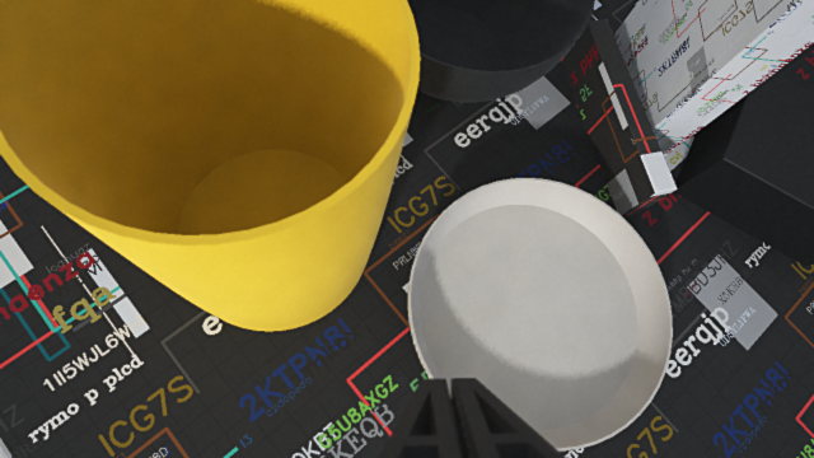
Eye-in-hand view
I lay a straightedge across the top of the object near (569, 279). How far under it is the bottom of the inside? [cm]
approx. 1.9 cm

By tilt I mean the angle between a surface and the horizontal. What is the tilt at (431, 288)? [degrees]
approx. 0°

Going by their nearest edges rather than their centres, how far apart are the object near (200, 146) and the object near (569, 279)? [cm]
approx. 2.2 cm

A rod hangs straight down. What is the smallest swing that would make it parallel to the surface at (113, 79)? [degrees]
approx. 0°

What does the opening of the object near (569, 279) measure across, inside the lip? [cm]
approx. 13.9 cm

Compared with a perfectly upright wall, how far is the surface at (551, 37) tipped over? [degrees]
approx. 25°

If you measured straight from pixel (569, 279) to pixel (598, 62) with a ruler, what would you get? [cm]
approx. 13.0 cm

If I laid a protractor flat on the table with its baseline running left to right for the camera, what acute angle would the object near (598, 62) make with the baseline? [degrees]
approx. 76°

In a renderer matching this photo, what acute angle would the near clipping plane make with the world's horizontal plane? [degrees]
approx. 20°

